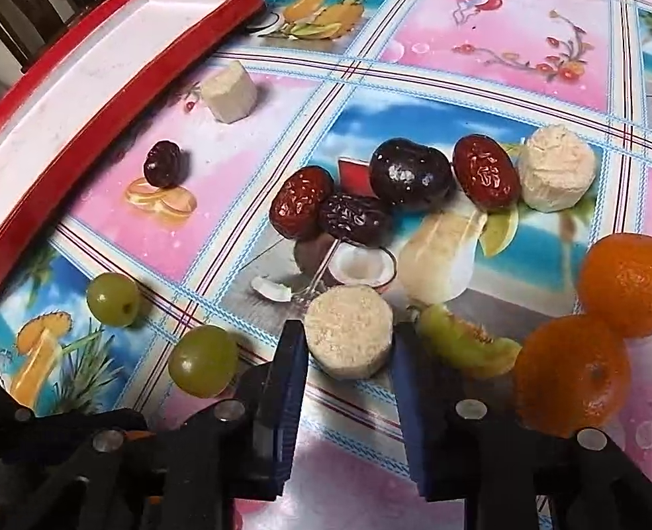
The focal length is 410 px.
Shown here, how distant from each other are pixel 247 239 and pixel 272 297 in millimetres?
29

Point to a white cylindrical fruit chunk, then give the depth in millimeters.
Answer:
(349, 333), 113 millimeters

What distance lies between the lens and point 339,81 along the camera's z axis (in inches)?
7.79

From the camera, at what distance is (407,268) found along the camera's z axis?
0.476ft

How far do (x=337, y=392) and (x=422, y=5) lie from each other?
0.226 m

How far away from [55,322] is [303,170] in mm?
150

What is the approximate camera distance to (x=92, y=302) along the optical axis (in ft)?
0.498

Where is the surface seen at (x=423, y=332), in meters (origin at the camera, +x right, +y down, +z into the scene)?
(0.033, 0.023, 0.134)

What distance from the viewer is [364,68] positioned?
198 mm

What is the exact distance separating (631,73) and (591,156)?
0.312ft

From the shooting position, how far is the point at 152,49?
0.267 m

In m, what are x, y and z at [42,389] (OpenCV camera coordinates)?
(-0.141, 0.065, 0.160)

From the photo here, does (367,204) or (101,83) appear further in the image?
(101,83)

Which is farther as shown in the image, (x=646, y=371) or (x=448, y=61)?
(x=448, y=61)

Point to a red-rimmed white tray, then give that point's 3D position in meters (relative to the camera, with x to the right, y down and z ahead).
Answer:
[104, 151], at (-0.144, -0.069, 0.226)

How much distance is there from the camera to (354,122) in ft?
0.597

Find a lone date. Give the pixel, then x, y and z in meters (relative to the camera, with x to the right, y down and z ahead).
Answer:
(165, 164), at (-0.079, -0.048, 0.184)

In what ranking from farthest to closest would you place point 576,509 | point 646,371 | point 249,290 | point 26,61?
point 26,61 > point 249,290 > point 646,371 > point 576,509

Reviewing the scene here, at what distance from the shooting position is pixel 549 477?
62 millimetres

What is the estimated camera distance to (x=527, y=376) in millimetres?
99
